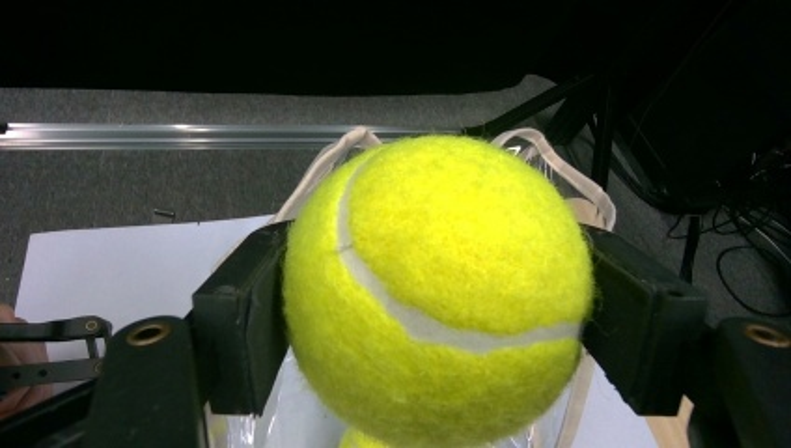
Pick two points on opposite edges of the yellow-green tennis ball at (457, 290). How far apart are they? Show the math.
Physical size ≈ 6.0 cm
Endpoints: (284, 290), (592, 290)
Apparent size = 592 − 284 = 308 px
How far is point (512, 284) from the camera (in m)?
0.067
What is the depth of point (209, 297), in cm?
6.6
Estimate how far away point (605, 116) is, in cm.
131.1
